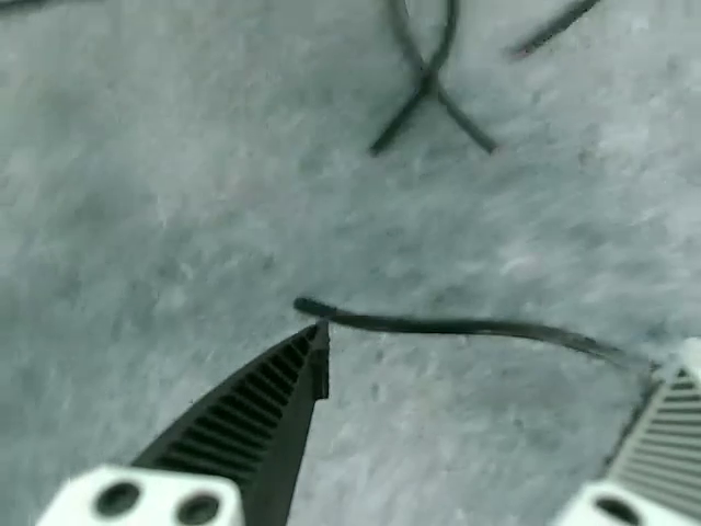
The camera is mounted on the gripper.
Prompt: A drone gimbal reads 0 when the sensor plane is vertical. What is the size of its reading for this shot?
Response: roughly 81 degrees

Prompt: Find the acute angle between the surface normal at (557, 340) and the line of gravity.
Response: roughly 0 degrees

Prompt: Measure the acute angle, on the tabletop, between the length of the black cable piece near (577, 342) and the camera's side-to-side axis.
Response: roughly 7 degrees

